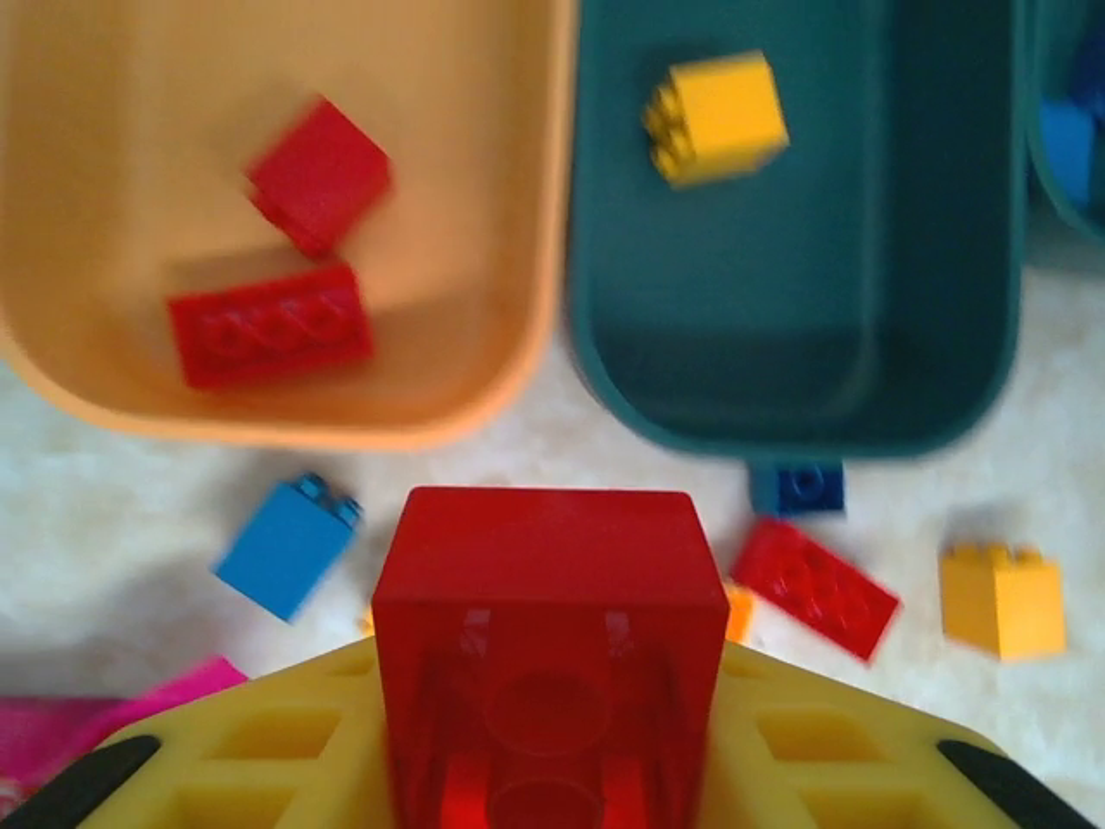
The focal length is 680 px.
The estimated length of the blue brick at (301, 527) is 4.4 centimeters.
The width of the blue brick at (301, 527) is 3.0 centimeters.
As far as I can tell, the red lego at (549, 620) is 5.9 centimeters from the camera.
The Euclidean distance from the red lego at (549, 620) to the orange container at (140, 104) measures 27.4 centimeters.
The distance between the lens and the orange container is 24.7 centimeters.
